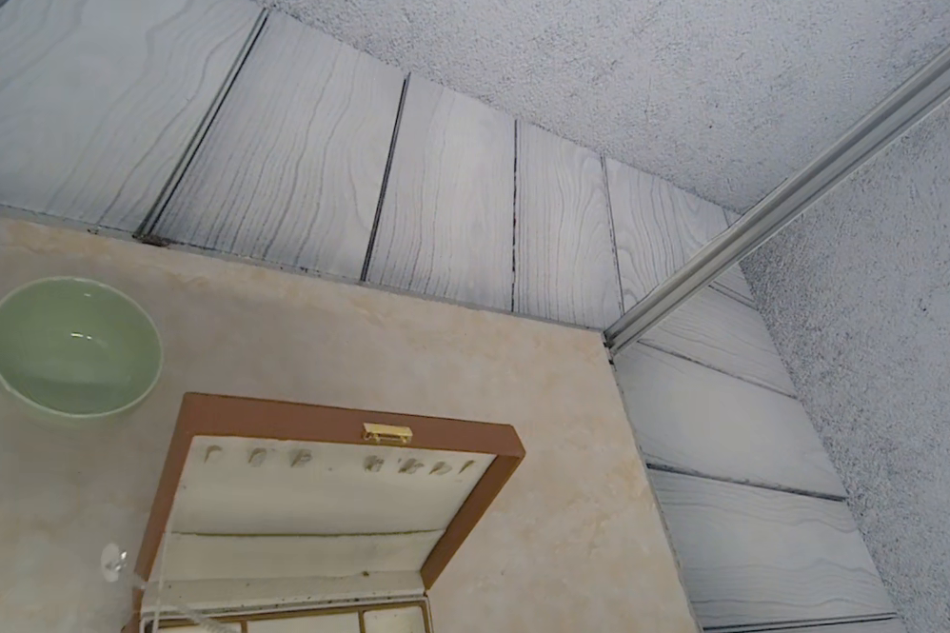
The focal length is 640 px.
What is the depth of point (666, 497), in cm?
90.2
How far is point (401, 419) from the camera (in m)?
0.422
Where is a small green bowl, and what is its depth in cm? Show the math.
Location: (74, 343)
Opposite edges: (60, 277), (88, 421)
Size in the image = sqrt((88 - 60)**2 + (421 - 277)**2) = 147 px
True size ~ 10.7 cm
Depth = focal length * true size / size in the image = 640 * 10.7 / 147 = 46.6 cm
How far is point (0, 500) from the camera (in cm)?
45.8
